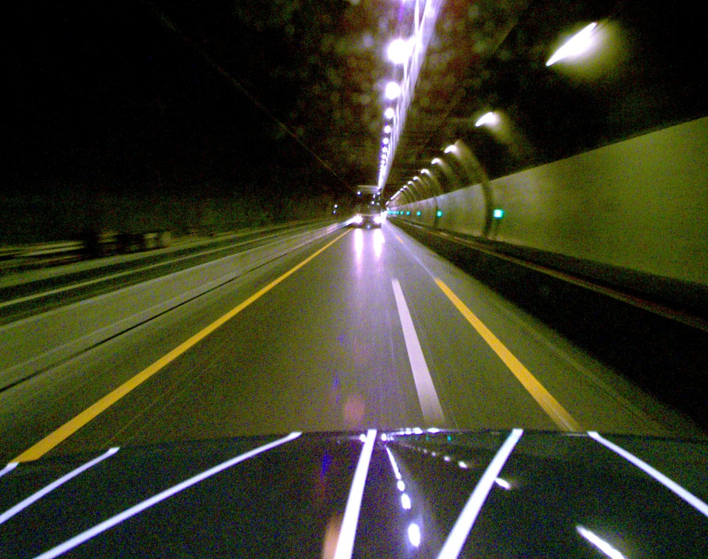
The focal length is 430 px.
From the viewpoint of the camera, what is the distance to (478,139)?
1861cm

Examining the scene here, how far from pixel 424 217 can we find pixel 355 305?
47.8 meters

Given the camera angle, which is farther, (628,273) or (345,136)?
(345,136)

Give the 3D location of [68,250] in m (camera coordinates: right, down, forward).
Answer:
(-8.90, -0.96, 13.91)

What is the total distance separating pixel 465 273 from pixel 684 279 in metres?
4.60

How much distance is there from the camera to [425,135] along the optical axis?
63.6ft

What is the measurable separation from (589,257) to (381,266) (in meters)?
5.81

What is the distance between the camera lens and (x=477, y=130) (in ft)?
57.7

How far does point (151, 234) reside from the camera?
19.1 metres

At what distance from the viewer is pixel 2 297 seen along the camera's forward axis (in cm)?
980

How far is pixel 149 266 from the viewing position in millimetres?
14331

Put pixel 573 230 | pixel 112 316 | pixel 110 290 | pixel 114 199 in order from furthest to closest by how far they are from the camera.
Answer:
pixel 114 199
pixel 573 230
pixel 110 290
pixel 112 316

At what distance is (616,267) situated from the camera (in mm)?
10323

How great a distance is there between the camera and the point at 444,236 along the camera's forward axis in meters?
27.8

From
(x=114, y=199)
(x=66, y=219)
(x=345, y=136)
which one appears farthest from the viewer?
(x=345, y=136)

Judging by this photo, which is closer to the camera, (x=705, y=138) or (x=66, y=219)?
(x=705, y=138)

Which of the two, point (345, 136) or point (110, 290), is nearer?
point (110, 290)

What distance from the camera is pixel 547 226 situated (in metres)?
14.8

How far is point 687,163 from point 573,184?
4847mm

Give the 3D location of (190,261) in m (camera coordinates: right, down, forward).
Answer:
(-5.75, -0.71, 15.56)

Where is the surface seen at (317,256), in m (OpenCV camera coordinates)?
(-1.31, -0.88, 15.93)

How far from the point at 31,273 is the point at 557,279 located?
13.2 metres

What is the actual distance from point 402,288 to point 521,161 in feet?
31.6
